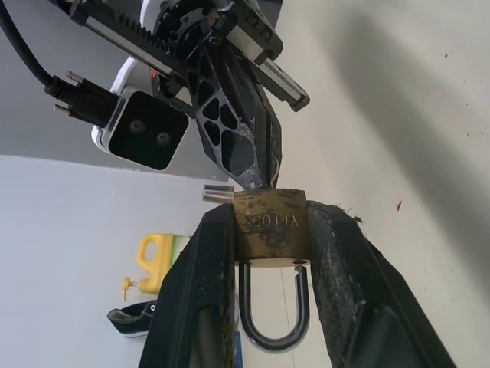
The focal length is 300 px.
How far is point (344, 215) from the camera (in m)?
0.081
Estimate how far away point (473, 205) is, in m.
0.152
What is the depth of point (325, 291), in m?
0.075
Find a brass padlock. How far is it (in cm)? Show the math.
Position in the image: (271, 216)
Edges: (239, 228), (307, 226)
Apparent span = sqrt((307 - 239)^2 + (228 - 226)^2) = 68 px
Real span ≈ 2.1 cm
Distance = focal length * real span / apparent span = 300 * 2.1 / 68 = 9.3 cm
